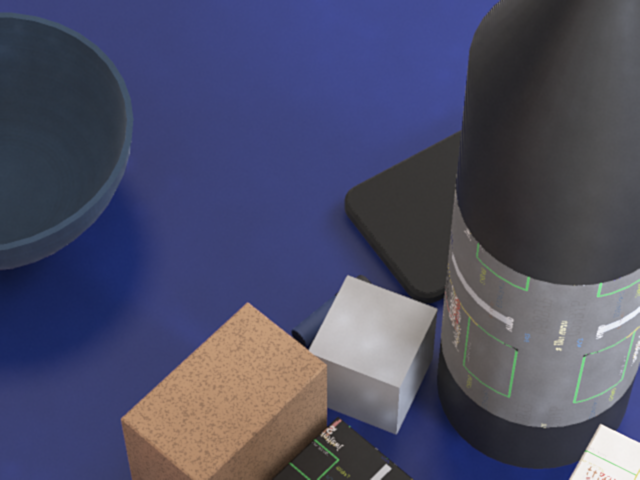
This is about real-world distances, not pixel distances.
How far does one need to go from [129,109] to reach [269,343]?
15.0cm

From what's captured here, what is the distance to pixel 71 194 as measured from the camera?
3.092ft

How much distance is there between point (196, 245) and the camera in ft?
3.061

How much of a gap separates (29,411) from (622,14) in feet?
1.201

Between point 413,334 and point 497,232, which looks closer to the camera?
point 497,232

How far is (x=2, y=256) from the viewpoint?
2.855 feet

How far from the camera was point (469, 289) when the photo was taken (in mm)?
780

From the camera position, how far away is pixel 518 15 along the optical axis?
26.48 inches

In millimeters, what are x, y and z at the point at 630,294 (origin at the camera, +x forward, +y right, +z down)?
(756, 121, 21)

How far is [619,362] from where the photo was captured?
805mm

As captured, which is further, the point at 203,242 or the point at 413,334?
the point at 203,242

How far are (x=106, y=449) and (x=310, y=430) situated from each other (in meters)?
0.095

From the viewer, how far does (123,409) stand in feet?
2.902

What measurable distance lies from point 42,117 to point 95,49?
0.180 feet

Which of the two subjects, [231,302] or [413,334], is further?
[231,302]

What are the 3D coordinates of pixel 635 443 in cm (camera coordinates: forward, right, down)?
(65.7, 10.6, 6.9)

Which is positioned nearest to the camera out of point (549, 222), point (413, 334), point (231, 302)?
point (549, 222)

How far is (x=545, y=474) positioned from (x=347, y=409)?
0.093 meters

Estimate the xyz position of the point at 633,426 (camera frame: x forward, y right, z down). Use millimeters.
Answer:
(879, 142, 84)

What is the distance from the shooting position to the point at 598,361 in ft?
2.601

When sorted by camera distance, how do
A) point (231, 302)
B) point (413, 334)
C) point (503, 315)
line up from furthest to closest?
point (231, 302), point (413, 334), point (503, 315)

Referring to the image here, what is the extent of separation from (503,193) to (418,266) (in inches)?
8.33

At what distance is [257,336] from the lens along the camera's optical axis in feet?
2.707
